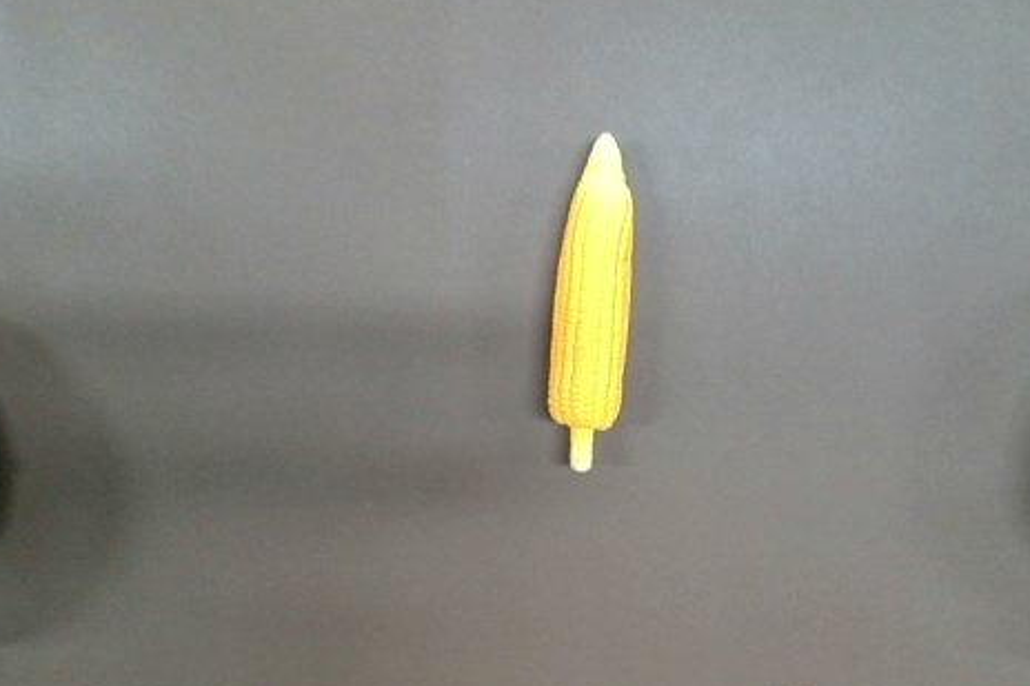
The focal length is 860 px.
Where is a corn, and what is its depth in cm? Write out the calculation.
Location: (596, 258)
Edges: (580, 471), (603, 135)
Size in the image = √((603 - 580)² + (471 - 135)²) = 337 px
Real size ≈ 21.0 cm
Distance from the camera = focal length · real size / size in the image = 860 · 21.0 / 337 = 53.6 cm
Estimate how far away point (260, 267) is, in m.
0.56
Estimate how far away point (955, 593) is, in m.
0.59
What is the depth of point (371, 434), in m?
0.58
